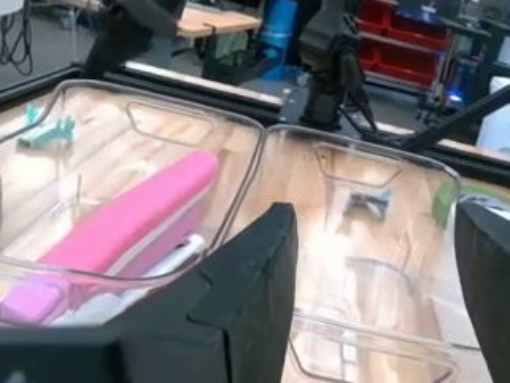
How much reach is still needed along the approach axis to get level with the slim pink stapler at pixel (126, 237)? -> About 7 in.
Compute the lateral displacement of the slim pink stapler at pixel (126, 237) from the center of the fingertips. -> From here, 5 in to the left.
